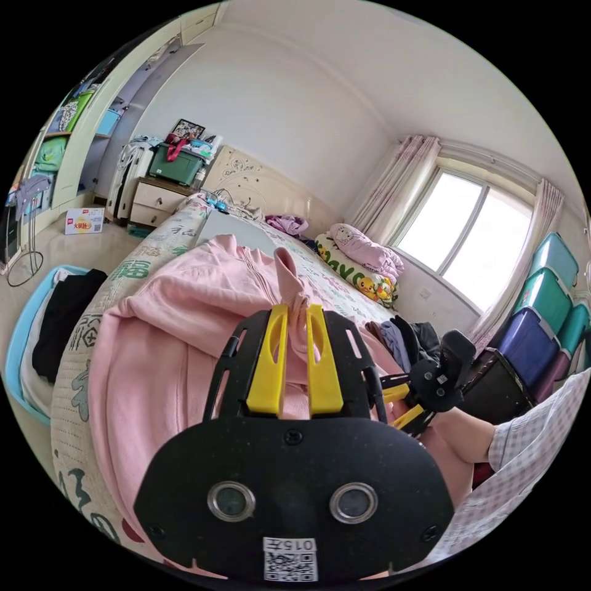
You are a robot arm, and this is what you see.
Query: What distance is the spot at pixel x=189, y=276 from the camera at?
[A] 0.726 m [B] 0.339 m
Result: B
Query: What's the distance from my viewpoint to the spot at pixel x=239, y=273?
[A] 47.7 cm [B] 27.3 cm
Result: A
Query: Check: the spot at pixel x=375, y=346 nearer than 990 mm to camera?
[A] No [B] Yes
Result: B
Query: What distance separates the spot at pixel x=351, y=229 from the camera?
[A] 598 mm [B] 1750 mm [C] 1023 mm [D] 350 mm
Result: B
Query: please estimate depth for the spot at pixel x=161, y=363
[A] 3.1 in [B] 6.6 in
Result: B
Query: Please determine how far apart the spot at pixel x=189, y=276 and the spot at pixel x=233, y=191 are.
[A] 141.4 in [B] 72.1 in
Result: B
